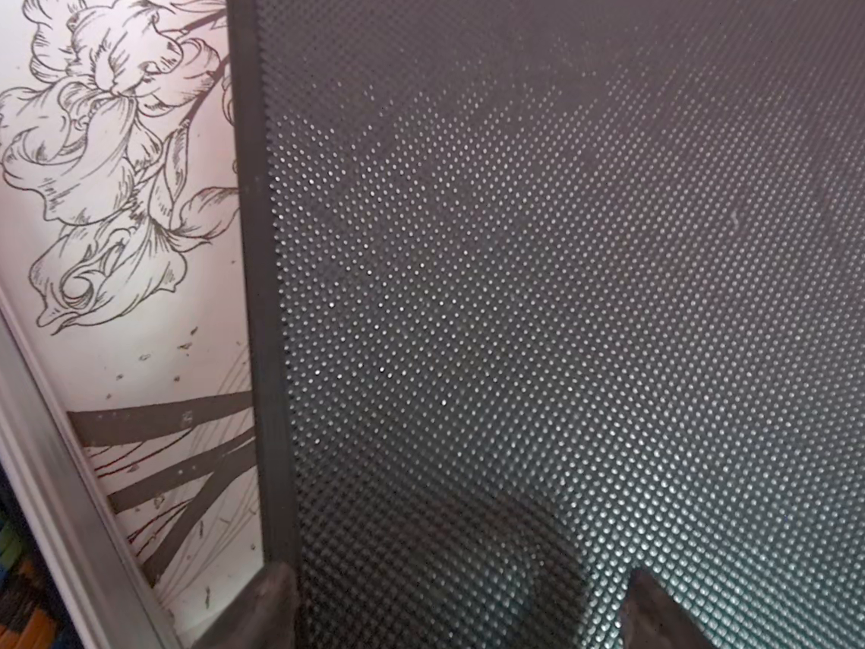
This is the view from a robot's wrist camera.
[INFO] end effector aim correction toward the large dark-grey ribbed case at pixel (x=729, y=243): right by 0.066 meters; up by 0.044 meters
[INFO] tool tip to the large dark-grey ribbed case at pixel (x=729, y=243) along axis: 0.056 meters
